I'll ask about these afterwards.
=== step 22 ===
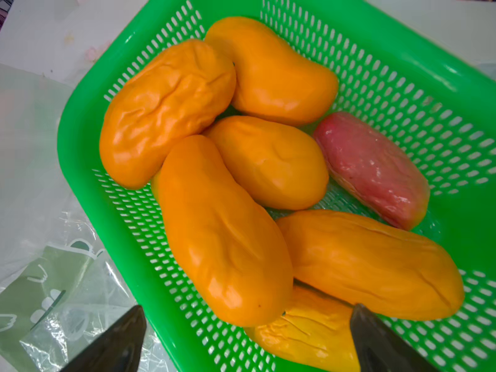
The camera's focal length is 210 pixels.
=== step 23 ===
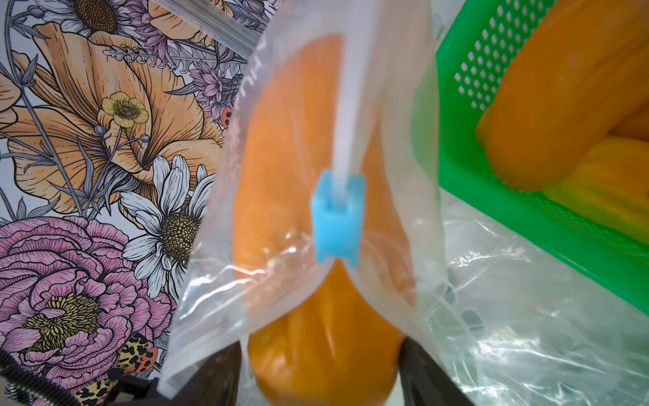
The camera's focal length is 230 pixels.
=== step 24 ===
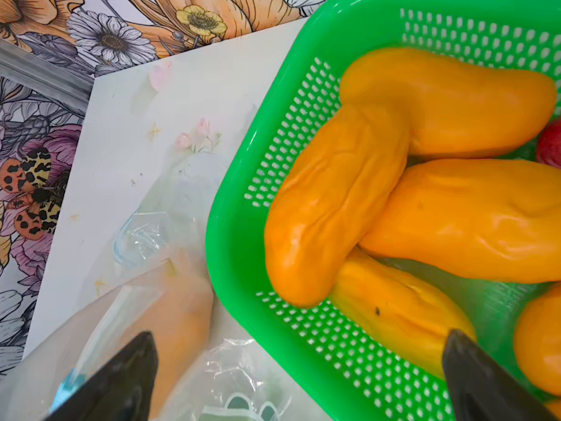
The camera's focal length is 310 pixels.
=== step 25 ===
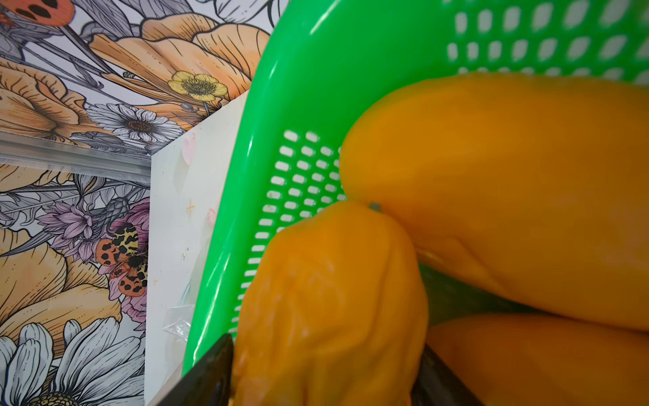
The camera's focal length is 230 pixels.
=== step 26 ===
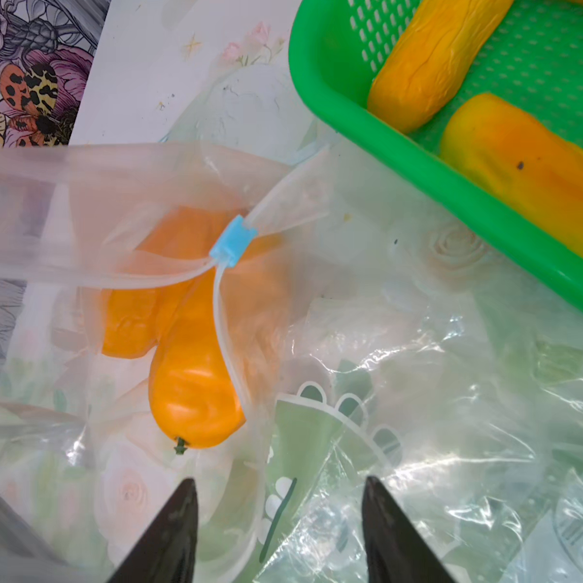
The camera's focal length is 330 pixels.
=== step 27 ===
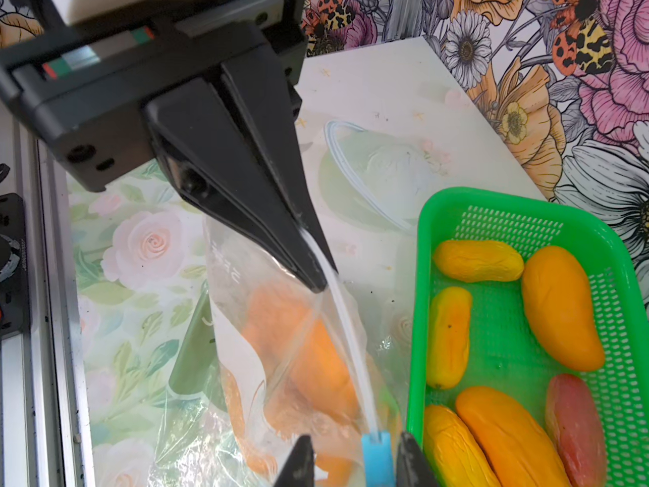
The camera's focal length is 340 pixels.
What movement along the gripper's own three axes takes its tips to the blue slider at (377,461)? 0.006 meters right, 0.001 meters down, 0.003 meters back
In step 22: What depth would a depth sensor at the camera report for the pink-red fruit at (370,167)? 0.183 meters
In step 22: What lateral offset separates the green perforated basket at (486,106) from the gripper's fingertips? 0.147 meters right
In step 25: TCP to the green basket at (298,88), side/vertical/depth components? 0.011 meters left, 0.089 meters up, 0.058 meters forward
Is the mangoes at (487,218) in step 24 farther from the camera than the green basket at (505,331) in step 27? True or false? false
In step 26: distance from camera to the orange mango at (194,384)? 0.176 meters
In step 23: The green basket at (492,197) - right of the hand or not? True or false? true
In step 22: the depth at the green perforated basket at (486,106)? 0.129 meters
